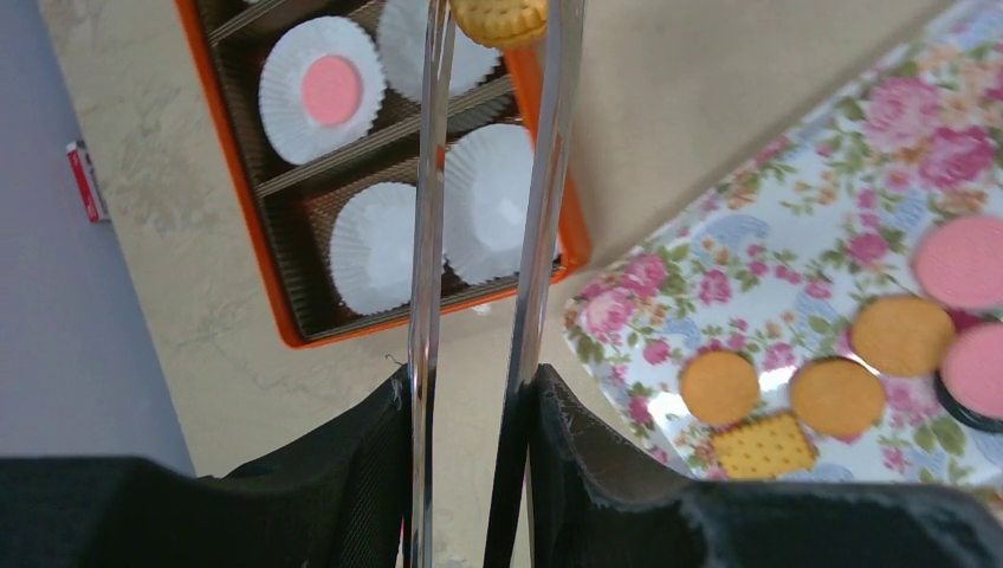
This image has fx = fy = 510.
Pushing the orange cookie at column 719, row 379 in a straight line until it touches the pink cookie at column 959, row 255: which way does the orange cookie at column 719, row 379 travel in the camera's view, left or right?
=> right
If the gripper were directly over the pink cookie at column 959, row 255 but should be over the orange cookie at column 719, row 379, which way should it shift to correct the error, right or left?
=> left
